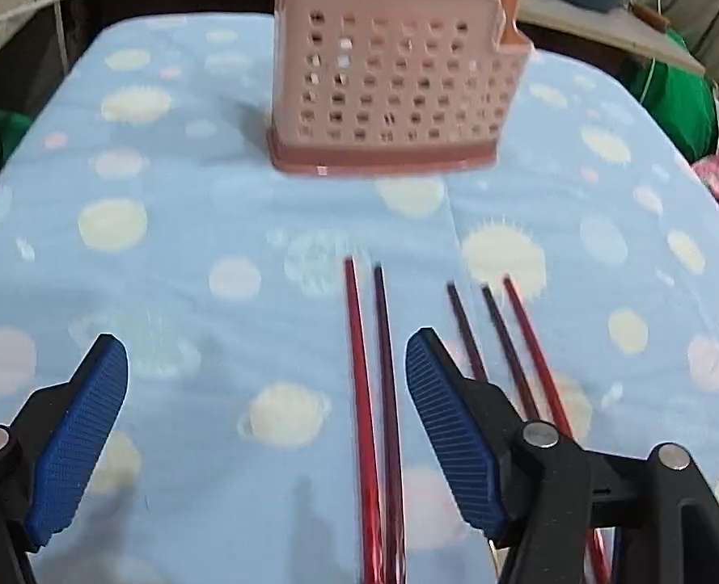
If I'm looking through this camera, how far away is the surface at (398,129)? Answer in metres.
Answer: 0.332 m.
distance the surface at (352,95) and the surface at (538,18)
Answer in metres.
Answer: 0.508 m.
depth of the surface at (467,231)
Answer in metres.
Answer: 0.333 m.
Between the surface at (352,95) and the surface at (141,84), what's closest to the camera?
Answer: The surface at (352,95).
Of the surface at (267,527) and the surface at (84,433), which lies nearer to the camera?
Answer: The surface at (84,433).
Depth of the surface at (538,18) from the viewer? Answer in metres.
Answer: 0.627 m.
